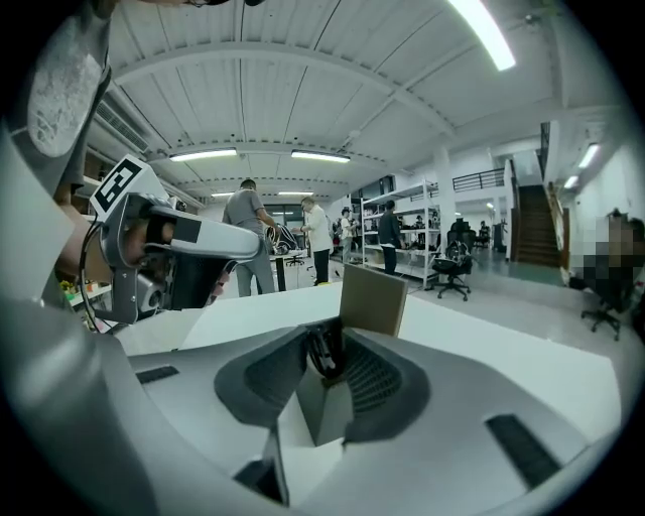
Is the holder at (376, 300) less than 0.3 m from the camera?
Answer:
Yes.
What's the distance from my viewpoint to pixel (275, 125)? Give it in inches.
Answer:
Around 80.2 in.
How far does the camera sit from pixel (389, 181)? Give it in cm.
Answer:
Around 524.3 cm.
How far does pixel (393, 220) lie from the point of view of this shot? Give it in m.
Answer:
Around 2.497 m.
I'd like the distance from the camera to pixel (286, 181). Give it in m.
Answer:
Around 4.465 m.
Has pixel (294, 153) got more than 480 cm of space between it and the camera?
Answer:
No.
